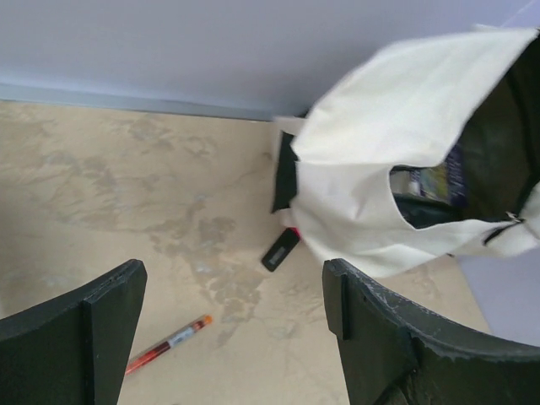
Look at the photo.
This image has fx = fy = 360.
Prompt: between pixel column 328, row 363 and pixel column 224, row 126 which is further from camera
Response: pixel column 224, row 126

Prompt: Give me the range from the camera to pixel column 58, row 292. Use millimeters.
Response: 365

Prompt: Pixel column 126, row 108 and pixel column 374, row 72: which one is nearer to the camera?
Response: pixel column 374, row 72

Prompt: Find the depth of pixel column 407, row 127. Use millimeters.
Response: 327

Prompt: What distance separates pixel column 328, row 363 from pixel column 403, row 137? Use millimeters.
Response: 331

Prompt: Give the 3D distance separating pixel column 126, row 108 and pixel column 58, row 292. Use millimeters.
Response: 270

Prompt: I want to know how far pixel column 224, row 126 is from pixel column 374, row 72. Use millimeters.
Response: 328

